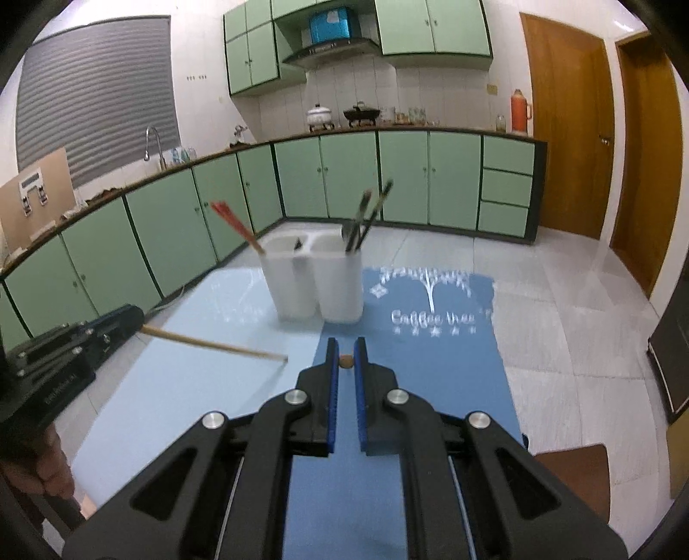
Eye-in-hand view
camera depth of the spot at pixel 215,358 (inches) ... 14.0
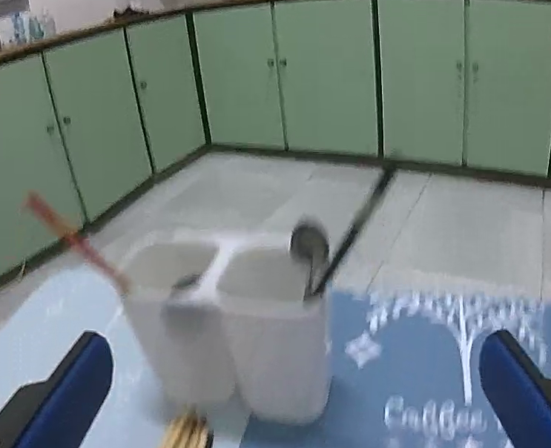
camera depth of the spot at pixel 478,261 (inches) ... 50.9
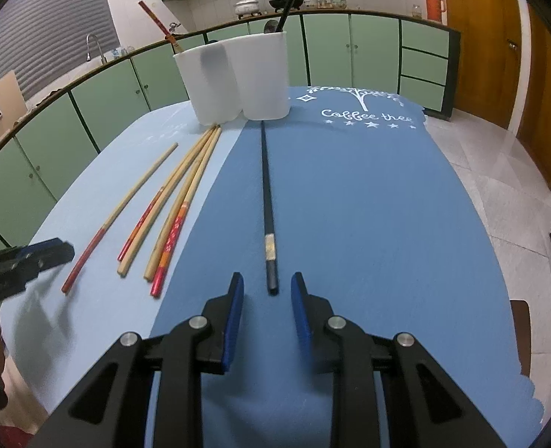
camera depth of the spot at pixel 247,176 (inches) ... 8.3
